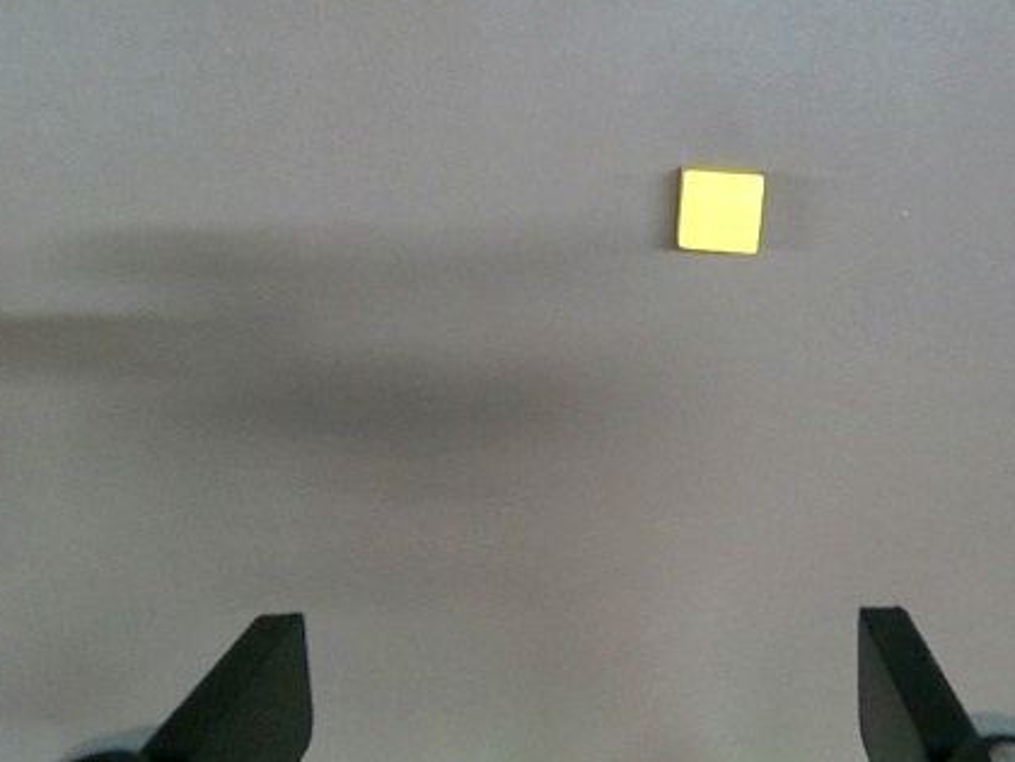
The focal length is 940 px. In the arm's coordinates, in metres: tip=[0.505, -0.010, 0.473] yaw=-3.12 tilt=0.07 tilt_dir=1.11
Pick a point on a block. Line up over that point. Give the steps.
Block: pixel (721, 214)
Spot straight below the gripper: (647, 248)
Offset right in the picture ≈ 0.047 m
Offset up in the picture ≈ 0.027 m
Picture right, in the arm's axes = (cos(yaw), sin(yaw)) = (cos(-3.12), sin(-3.12)) = (-1.000, -0.022)
Picture up, in the arm's axes = (-sin(yaw), cos(yaw)) = (0.022, -1.000)
Move = offset right × picture right + offset up × picture up = 0.047 × (-1.000, -0.022) + 0.027 × (0.022, -1.000) = (-0.046, -0.028) m
Target = tip + move = (0.505, -0.010) + (-0.046, -0.028) = (0.459, -0.038) m
Distance to move = √((-0.046)² + (-0.028)²) = 0.054 m
Already lined up (within 0.02 m)? 0.054 ≥ 0.02, so no
